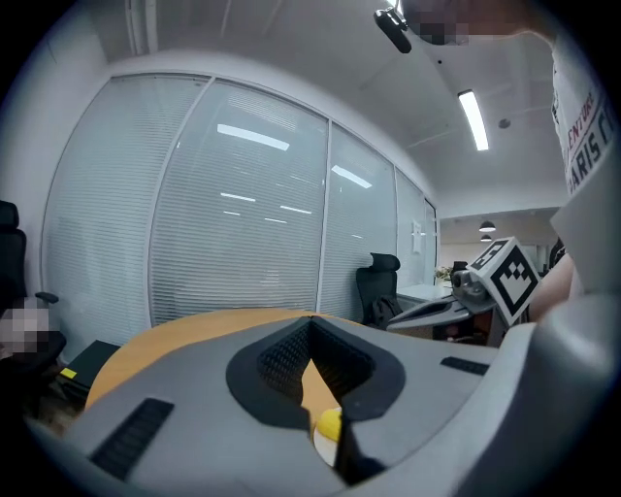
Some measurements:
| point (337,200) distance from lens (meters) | 1.124 |
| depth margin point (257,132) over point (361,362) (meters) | 0.763 |
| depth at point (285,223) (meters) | 0.926 |
